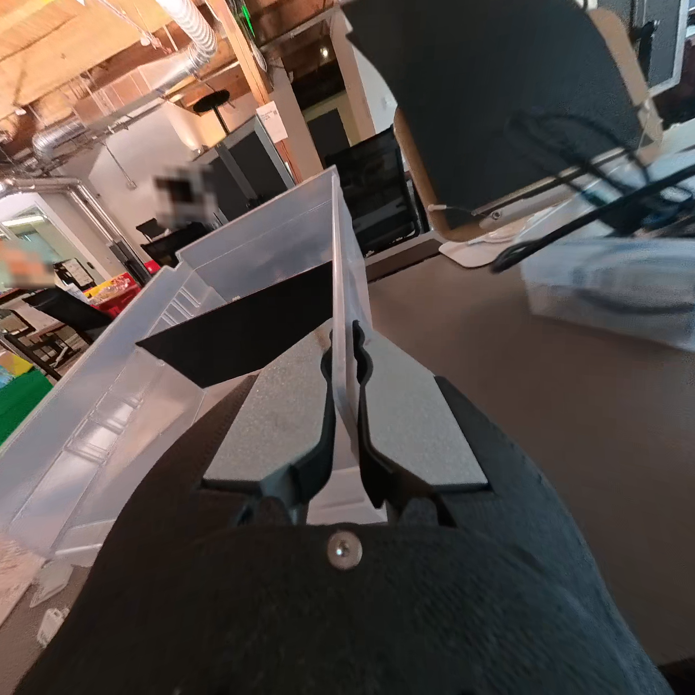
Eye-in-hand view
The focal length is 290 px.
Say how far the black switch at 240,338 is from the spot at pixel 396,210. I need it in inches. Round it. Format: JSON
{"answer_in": 77}
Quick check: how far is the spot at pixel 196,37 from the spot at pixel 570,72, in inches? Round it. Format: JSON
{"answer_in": 193}
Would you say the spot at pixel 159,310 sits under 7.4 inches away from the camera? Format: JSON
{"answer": false}
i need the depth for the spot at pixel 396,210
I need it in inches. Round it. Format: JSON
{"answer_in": 76}
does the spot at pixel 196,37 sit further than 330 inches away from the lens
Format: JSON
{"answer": false}
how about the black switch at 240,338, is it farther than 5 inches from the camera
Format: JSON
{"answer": true}
